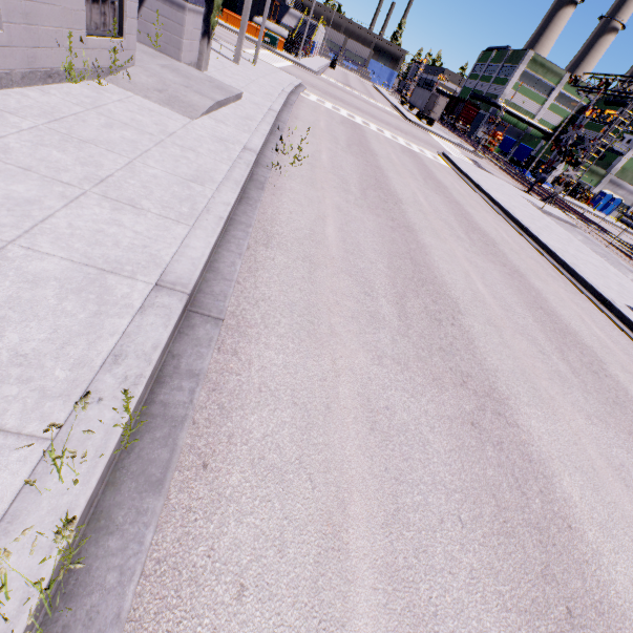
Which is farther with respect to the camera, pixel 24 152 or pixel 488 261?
pixel 488 261

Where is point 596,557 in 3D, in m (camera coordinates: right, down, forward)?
(2.80, 2.41, 3.28)

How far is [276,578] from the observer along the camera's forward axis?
220 centimetres

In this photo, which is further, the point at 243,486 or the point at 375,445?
the point at 375,445

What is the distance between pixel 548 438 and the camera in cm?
443

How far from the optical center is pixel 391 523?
2.77m

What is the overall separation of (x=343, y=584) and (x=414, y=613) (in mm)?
553

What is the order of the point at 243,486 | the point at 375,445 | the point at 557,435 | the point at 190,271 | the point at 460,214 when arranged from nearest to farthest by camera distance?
the point at 243,486
the point at 375,445
the point at 190,271
the point at 557,435
the point at 460,214

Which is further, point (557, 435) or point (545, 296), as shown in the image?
point (545, 296)

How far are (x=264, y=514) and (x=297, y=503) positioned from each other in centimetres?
28

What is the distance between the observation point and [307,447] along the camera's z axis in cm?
299

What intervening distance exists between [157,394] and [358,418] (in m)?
1.91

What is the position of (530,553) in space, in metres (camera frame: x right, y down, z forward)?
(1.97, 2.19, 3.04)

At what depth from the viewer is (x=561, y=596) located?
284cm

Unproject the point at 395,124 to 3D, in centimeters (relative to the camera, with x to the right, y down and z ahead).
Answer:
(695, -1690, 2958)

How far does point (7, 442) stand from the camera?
6.54 feet

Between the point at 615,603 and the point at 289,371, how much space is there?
12.1ft

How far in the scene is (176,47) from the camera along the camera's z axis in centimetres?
1059

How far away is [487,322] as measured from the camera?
21.0 feet

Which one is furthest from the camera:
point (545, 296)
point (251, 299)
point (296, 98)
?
point (296, 98)

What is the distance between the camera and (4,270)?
113 inches

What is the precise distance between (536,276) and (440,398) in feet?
27.3

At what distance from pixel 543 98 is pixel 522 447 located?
79385 millimetres
